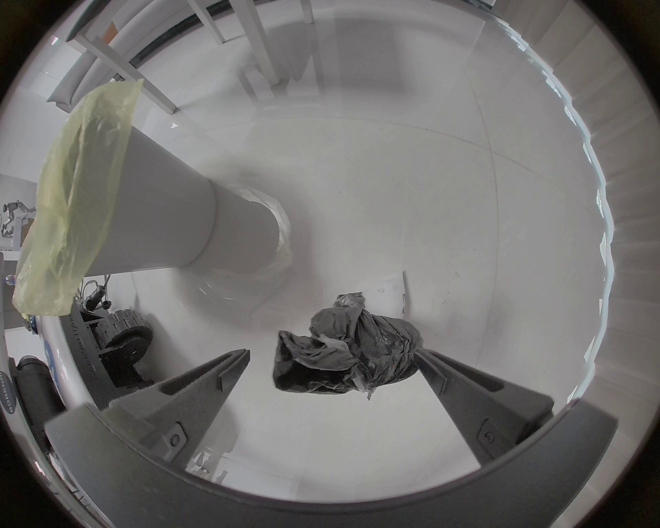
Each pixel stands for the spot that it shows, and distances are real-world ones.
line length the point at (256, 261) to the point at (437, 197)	298 mm.
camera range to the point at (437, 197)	240 mm.
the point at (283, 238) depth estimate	259 mm.
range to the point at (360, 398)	249 mm.
